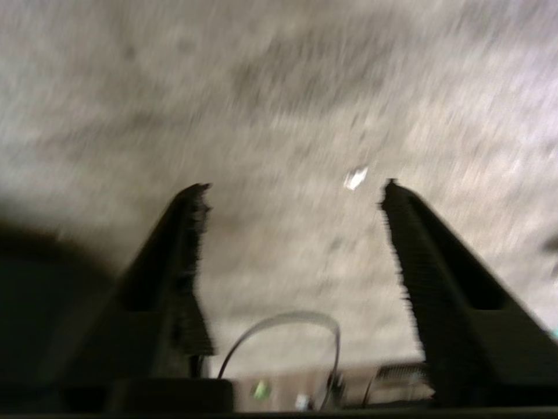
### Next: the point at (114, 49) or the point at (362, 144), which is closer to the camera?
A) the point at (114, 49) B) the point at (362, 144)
A)

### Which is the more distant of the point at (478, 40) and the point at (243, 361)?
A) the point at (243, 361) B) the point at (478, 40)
A)

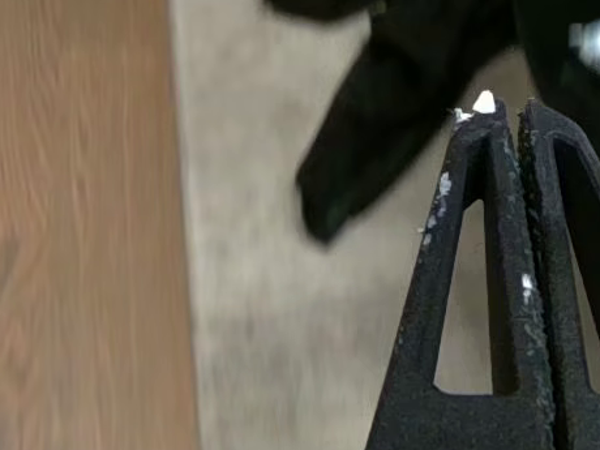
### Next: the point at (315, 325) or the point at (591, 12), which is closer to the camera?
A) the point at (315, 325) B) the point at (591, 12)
B)

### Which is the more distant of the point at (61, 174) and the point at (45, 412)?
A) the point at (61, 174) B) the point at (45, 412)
A)

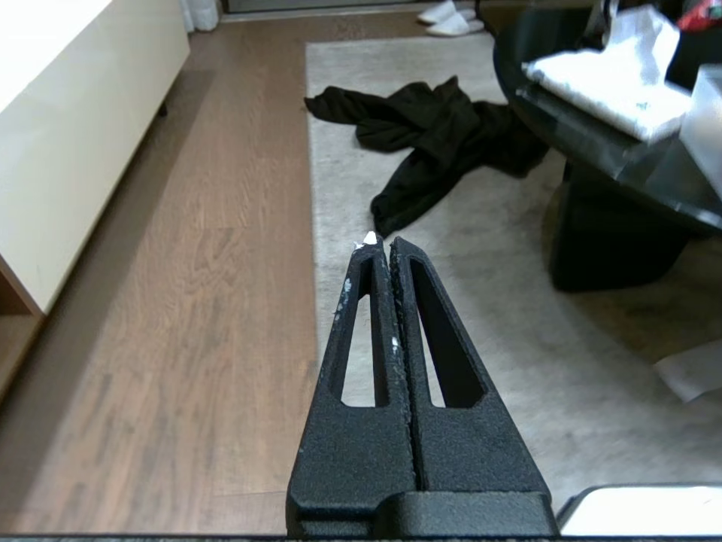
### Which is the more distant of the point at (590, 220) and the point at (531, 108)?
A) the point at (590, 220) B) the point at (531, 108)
A)

